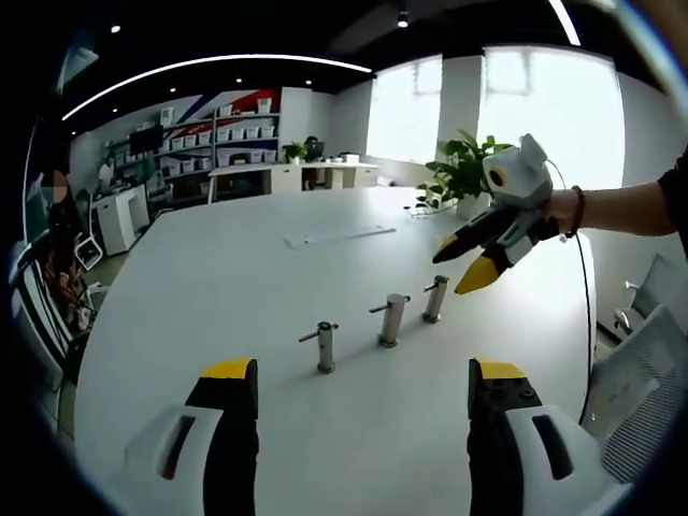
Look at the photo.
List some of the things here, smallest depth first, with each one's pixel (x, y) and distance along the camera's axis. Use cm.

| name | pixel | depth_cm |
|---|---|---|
| metal cylinder with handle | [326, 364] | 21.3 |
| metal cylinder with handle | [393, 309] | 23.3 |
| green potted plant | [459, 177] | 74.8 |
| green potted plant | [295, 152] | 293.9 |
| white storage bin | [189, 141] | 331.6 |
| white storage bin | [203, 138] | 345.7 |
| white storage bin | [237, 133] | 376.5 |
| white storage bin | [264, 104] | 382.7 |
| white storage bin | [223, 159] | 389.0 |
| white storage bin | [267, 131] | 410.6 |
| white storage bin | [270, 156] | 435.6 |

